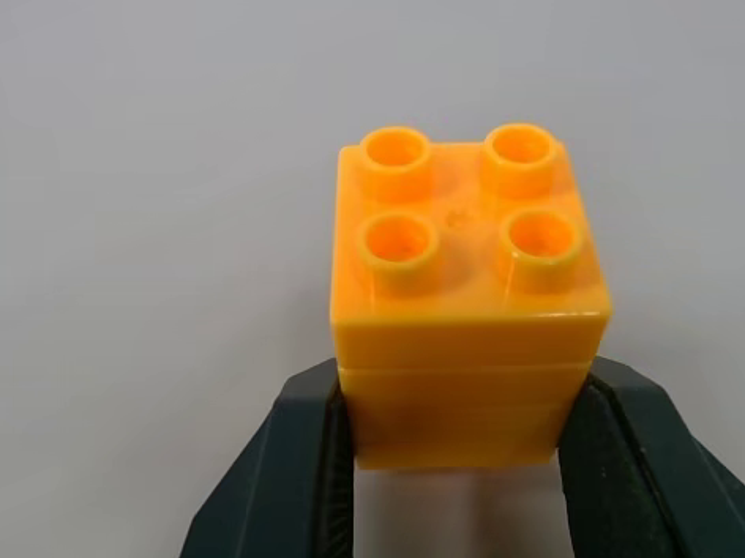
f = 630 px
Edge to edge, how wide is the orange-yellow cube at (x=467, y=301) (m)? 0.032 m
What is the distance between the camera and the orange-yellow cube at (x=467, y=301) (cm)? 7.2 cm
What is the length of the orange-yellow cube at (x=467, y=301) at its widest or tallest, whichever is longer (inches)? 1.9 in
